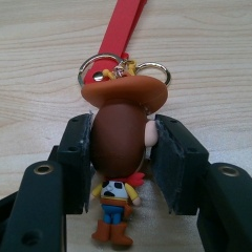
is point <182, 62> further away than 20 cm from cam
no
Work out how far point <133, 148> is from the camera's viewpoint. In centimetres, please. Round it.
9 cm or so.
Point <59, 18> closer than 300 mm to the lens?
yes
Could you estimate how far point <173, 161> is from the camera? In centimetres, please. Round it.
The camera is 8 cm from point <173, 161>.
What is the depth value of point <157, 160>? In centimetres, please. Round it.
9 cm from the camera.
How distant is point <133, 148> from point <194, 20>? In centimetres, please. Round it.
13 cm or so.
